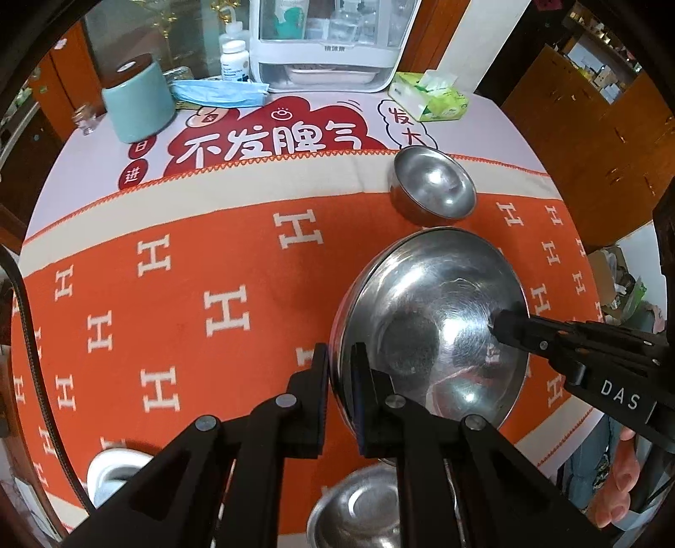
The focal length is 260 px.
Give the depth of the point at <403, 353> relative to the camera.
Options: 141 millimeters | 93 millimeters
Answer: 141 millimeters
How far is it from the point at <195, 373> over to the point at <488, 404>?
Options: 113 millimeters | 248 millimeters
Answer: 248 millimeters
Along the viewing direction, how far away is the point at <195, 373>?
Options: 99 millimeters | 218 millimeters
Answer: 218 millimeters
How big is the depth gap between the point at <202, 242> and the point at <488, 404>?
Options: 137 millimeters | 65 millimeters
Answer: 137 millimeters
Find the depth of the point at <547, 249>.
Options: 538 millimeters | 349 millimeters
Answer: 349 millimeters
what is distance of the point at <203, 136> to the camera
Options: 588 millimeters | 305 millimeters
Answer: 305 millimeters
